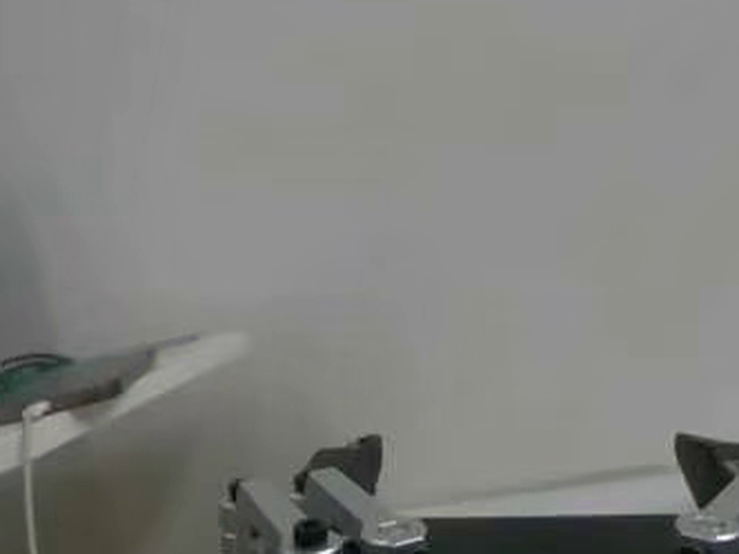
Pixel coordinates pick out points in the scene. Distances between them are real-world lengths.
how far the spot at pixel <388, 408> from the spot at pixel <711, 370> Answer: 31.7 cm.
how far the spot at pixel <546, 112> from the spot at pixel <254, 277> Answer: 33.4 cm.
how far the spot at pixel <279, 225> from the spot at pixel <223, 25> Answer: 20.3 cm.
